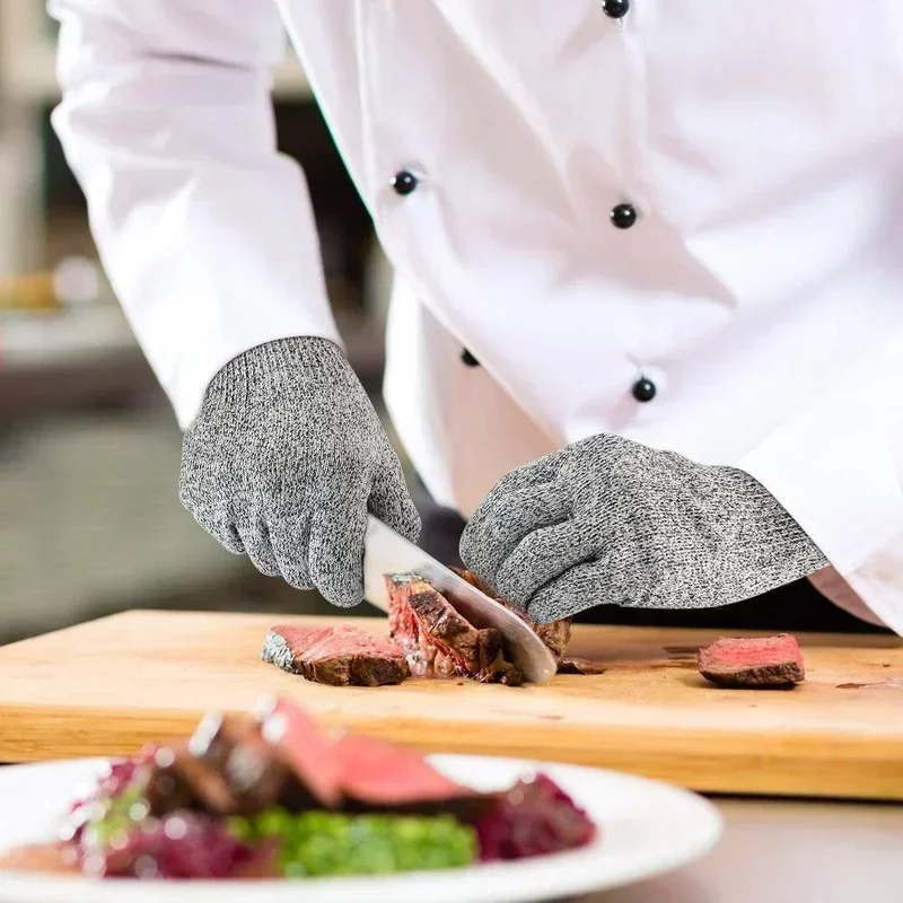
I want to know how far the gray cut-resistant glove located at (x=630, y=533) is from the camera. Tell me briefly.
Depth: 125 centimeters.
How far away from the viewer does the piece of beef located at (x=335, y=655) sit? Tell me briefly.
Depth: 125 centimeters.
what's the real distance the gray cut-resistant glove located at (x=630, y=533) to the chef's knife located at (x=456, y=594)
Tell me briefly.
About 10 centimeters, straight-line.
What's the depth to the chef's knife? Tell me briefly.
Looks like 129 centimeters.
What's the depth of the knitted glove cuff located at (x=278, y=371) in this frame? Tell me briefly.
The knitted glove cuff located at (x=278, y=371) sits about 139 centimeters away.
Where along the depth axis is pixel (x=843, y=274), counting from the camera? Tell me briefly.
136 centimeters, roughly.
